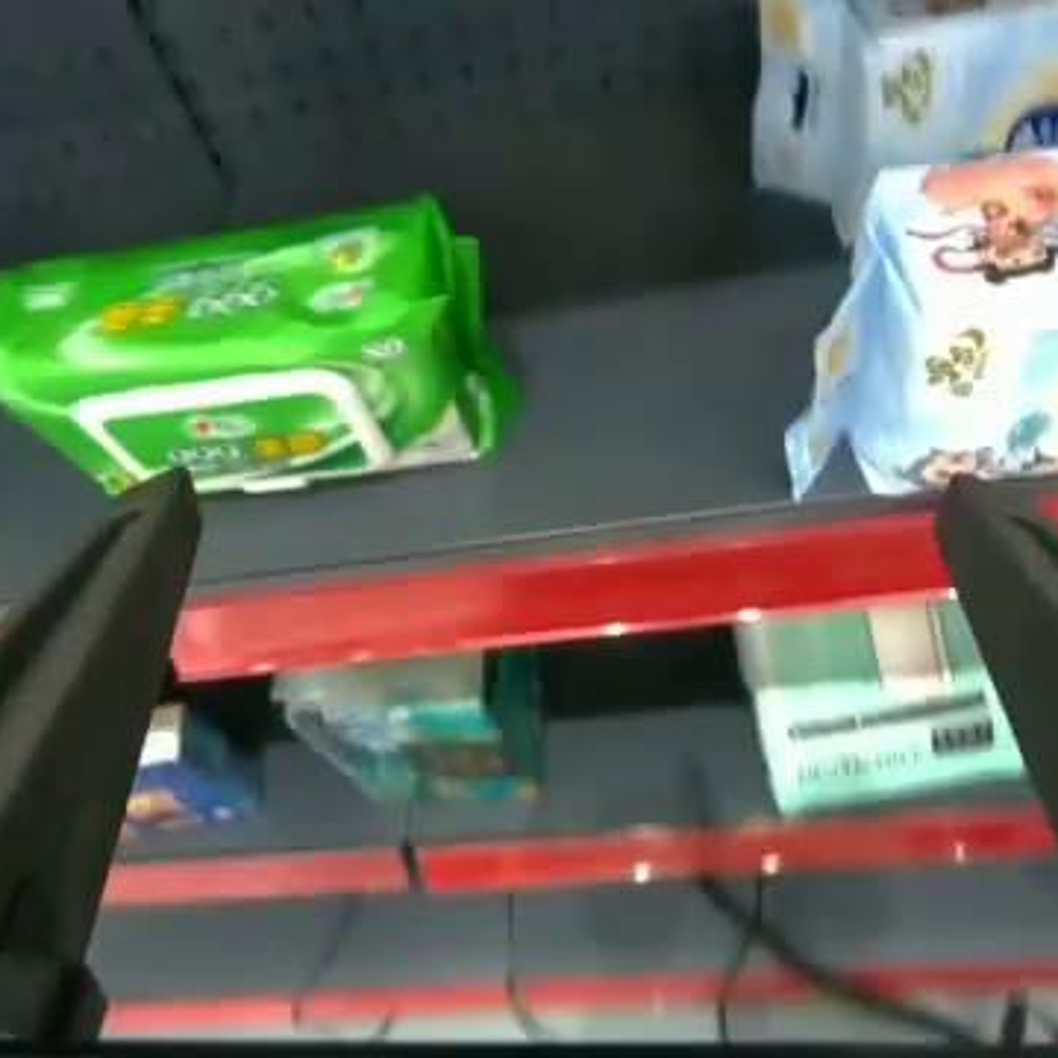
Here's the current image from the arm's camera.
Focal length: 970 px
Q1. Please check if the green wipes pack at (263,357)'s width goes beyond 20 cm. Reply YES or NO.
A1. NO

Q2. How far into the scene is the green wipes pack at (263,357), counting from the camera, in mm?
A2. I'd estimate 348 mm.

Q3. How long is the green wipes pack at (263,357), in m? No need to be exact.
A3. Approximately 0.19 m.

